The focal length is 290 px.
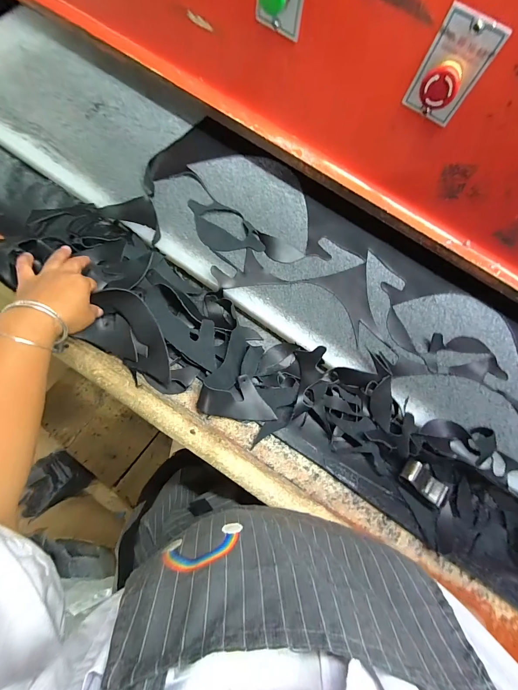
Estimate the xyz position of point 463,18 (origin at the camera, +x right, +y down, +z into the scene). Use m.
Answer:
(0.191, -0.305, 0.271)

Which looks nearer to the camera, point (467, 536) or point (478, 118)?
point (478, 118)

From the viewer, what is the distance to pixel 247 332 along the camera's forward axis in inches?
20.39

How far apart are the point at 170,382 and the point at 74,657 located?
12.07 inches

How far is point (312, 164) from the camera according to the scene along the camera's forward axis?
0.477 metres

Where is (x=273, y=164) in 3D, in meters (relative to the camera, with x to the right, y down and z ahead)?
(0.028, -0.345, 0.555)

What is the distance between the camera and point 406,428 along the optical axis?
0.446m

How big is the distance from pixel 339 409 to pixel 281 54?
0.509 meters

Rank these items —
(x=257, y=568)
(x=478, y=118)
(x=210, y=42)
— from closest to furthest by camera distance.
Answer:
1. (x=257, y=568)
2. (x=478, y=118)
3. (x=210, y=42)

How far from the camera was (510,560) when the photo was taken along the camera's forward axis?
0.448 meters

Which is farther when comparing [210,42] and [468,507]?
[468,507]

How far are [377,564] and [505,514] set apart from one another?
0.387 meters

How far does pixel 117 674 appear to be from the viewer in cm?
14.5

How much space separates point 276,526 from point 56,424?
1.316m

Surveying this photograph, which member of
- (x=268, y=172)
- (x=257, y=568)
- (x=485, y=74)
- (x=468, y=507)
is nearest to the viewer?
(x=257, y=568)

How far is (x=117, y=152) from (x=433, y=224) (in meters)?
0.562

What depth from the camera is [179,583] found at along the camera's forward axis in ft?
0.645

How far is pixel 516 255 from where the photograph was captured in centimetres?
42.7

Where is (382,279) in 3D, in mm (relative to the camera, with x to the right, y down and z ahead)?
(219, -116, 516)

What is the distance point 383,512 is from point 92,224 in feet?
2.284

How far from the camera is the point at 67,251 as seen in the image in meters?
0.429

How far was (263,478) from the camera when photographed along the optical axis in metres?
0.421

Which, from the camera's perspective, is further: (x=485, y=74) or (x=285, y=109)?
(x=285, y=109)
